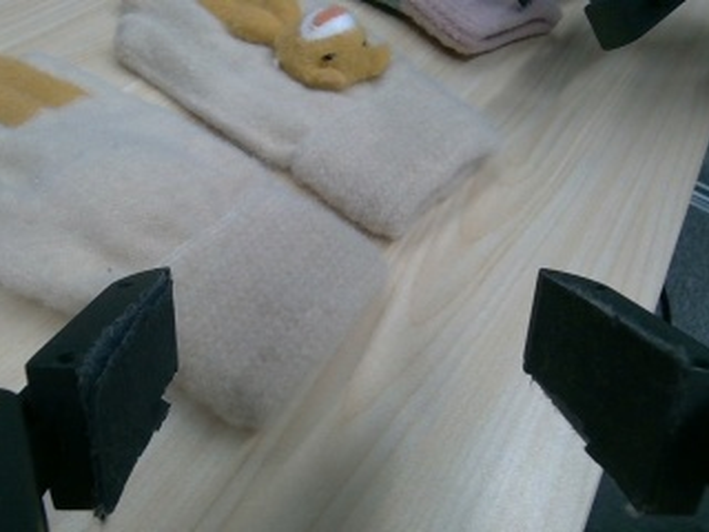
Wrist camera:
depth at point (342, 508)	0.128 metres
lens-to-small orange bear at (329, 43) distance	0.198 metres
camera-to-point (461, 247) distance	0.184 metres
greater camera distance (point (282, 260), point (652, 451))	point (282, 260)
